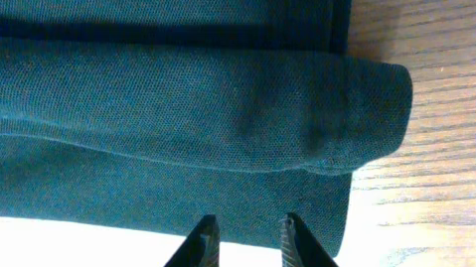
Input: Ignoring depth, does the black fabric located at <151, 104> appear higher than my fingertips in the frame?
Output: yes
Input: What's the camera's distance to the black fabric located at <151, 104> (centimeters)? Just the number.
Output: 10.4
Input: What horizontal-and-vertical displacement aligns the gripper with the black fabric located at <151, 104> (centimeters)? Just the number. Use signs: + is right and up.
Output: (-3.2, +3.3)
